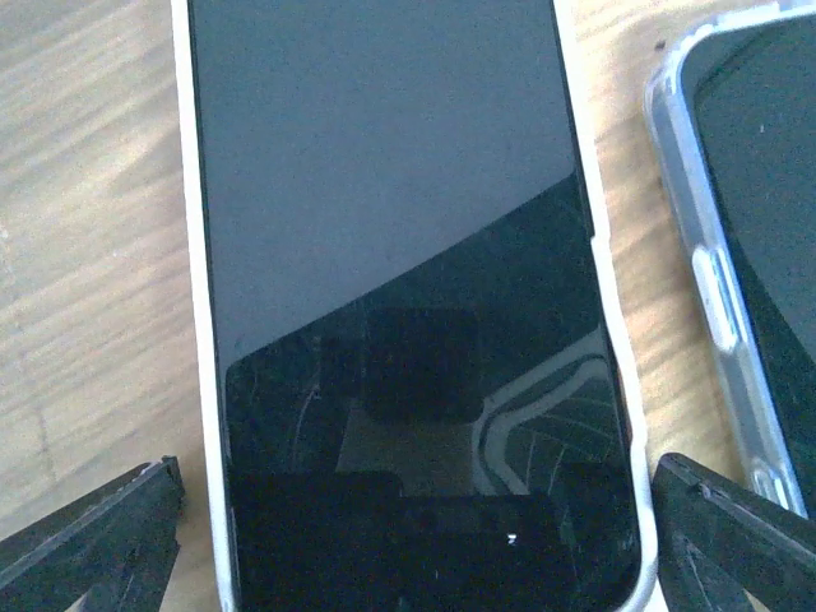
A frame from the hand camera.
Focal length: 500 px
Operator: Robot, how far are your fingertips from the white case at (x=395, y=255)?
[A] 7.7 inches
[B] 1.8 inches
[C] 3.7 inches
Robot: B
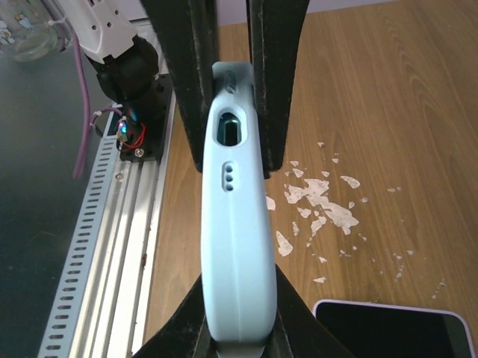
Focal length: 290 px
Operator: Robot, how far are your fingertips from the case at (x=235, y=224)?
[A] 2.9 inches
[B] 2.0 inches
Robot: B
